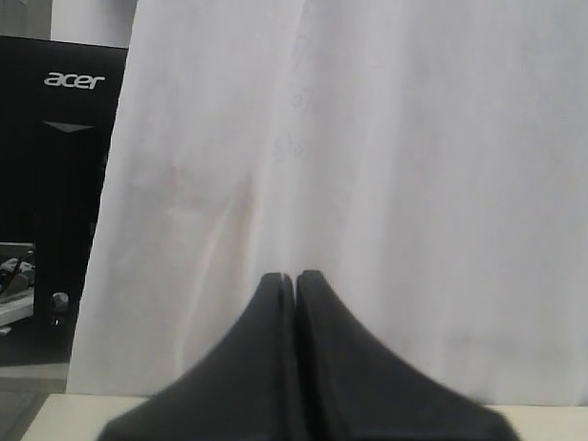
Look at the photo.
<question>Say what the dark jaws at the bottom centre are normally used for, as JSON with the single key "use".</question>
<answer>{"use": "gripping and picking up objects"}</answer>
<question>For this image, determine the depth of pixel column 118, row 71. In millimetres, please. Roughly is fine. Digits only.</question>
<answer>750</answer>
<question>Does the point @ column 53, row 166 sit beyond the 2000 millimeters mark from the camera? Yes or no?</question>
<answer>no</answer>
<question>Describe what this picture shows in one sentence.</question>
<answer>A dark gripper points towards a hanging white cloth above a cream-coloured surface, with a tall black object marked "acer" partly visible on the left.</answer>
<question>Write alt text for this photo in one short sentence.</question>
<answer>A white cloth hangs behind a pale surface, with a black Acer device at the left.</answer>
